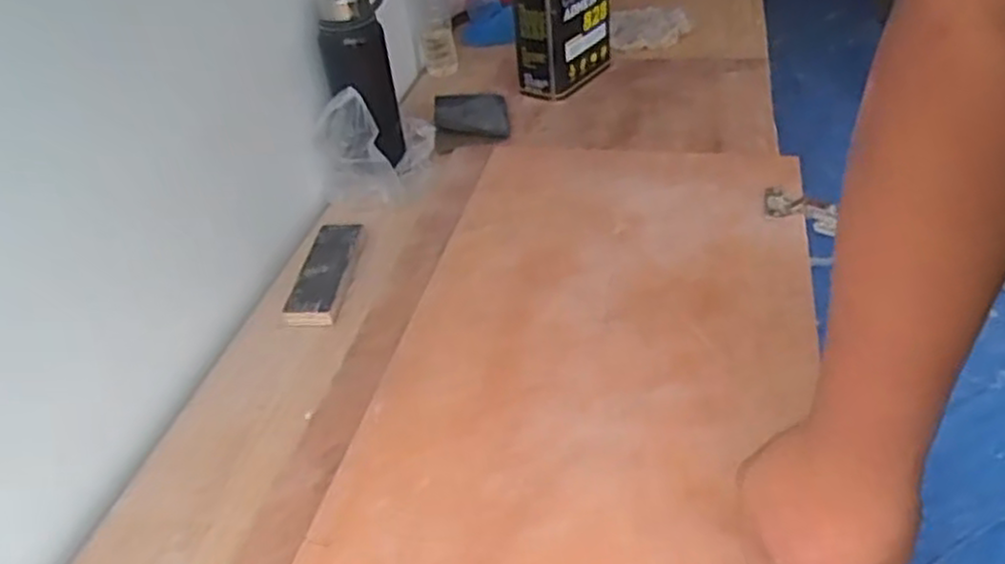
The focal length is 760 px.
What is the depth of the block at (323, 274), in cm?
92.8
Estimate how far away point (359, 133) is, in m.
0.991
